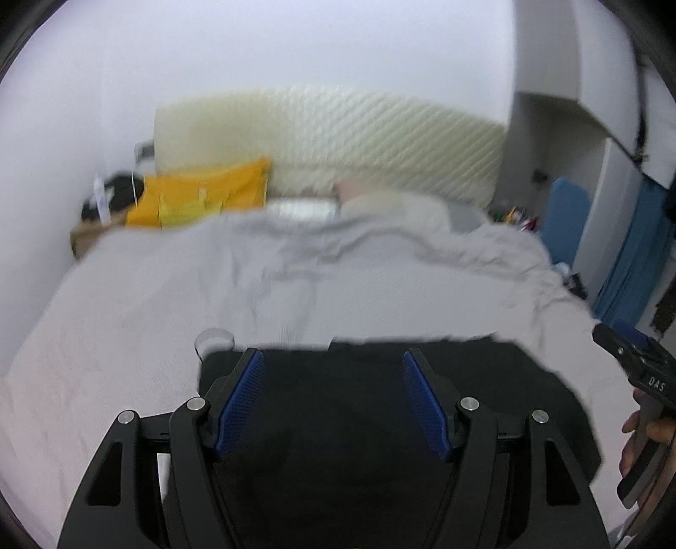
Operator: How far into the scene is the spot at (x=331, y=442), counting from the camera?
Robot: 0.189 meters.
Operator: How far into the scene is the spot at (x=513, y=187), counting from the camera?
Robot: 1.169 meters.
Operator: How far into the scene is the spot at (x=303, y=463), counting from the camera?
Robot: 0.177 meters.
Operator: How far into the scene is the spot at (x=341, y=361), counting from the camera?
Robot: 0.270 meters.
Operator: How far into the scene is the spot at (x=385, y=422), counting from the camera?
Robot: 0.200 meters.
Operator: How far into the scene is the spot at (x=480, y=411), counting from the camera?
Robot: 0.069 meters.
